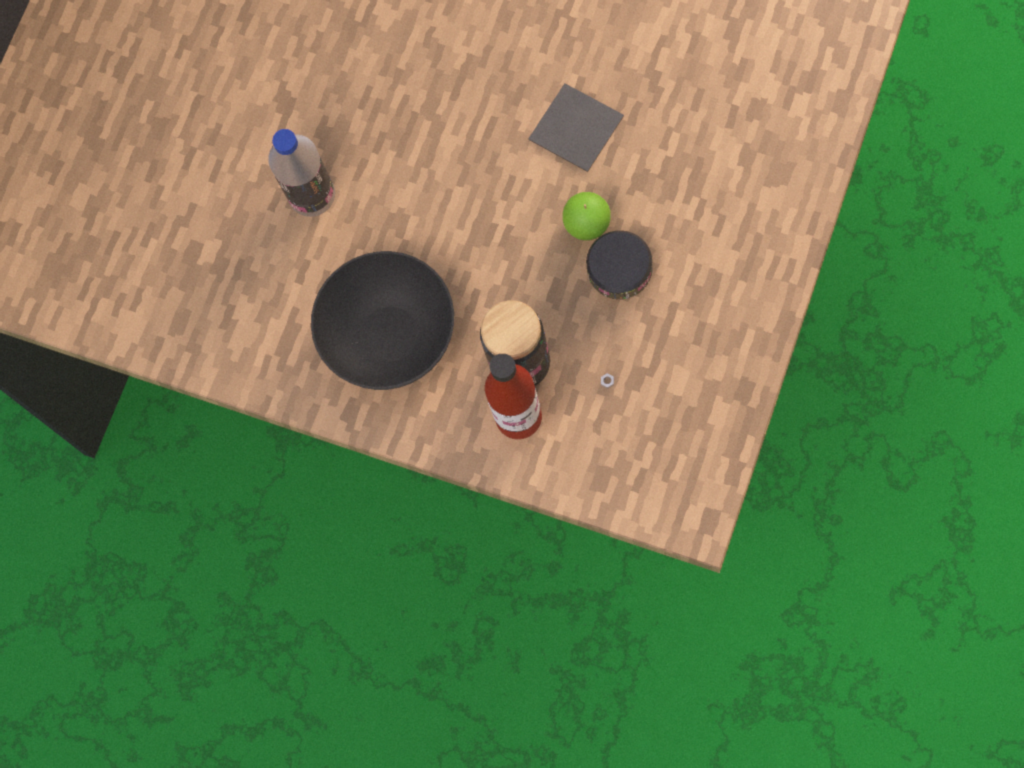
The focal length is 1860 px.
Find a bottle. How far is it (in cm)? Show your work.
Pixel: (301, 173)
Edges: (279, 182), (322, 161)
Size in the image = sqrt((322 - 279)^2 + (182 - 161)^2) = 48 px
True size: about 6.1 cm
Depth = focal length * true size / size in the image = 1860 * 6.1 / 48 = 236.4 cm
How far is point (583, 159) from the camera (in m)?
2.467
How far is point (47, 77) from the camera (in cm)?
257.3
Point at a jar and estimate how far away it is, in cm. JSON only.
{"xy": [516, 337], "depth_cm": 225.7}
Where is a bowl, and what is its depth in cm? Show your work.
Pixel: (382, 320)
Edges: (311, 320), (453, 320)
Size in the image = 453 - 311 = 142 px
True size: about 18.2 cm
Depth = focal length * true size / size in the image = 1860 * 18.2 / 142 = 238.4 cm
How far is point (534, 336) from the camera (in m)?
2.255
